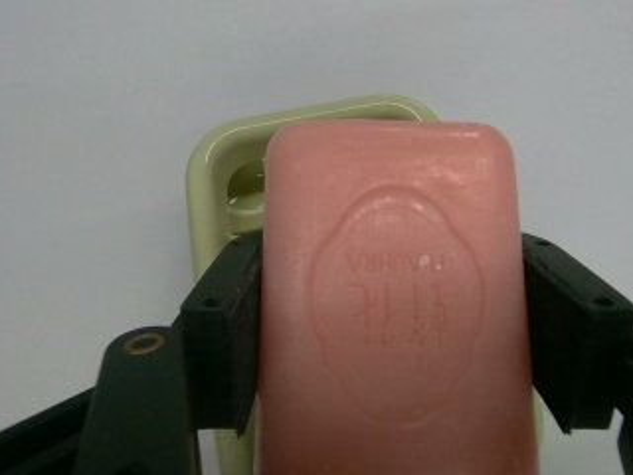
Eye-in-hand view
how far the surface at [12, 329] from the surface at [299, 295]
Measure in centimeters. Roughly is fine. The straight-line distance between the surface at [12, 329] and the surface at [299, 295] is 13cm.
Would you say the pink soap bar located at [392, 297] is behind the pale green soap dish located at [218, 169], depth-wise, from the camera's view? no
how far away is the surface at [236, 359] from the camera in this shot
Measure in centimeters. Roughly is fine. The distance between the lens and the surface at [236, 359] is 7cm.
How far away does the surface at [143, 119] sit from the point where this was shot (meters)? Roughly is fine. From where the picture was taken, the surface at [143, 119] is about 0.18m away.
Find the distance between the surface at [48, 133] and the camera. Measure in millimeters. The surface at [48, 133] lies at roughly 181mm from the camera.
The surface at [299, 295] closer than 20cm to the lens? yes
